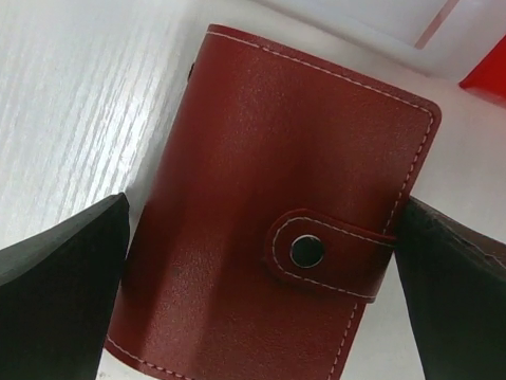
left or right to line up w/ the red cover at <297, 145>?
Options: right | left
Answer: right
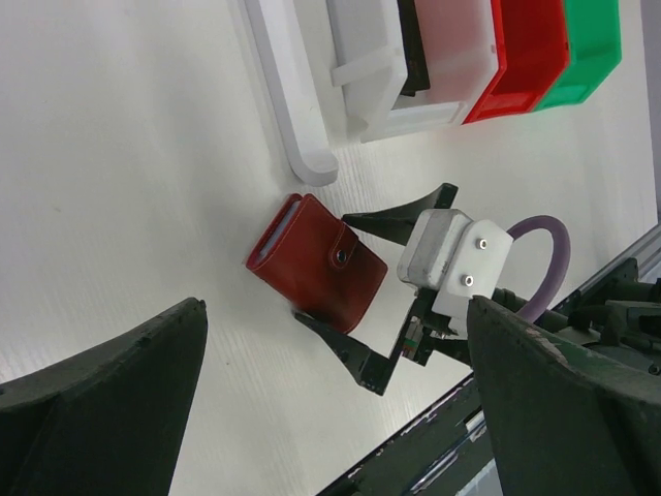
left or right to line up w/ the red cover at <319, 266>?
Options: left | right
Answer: left
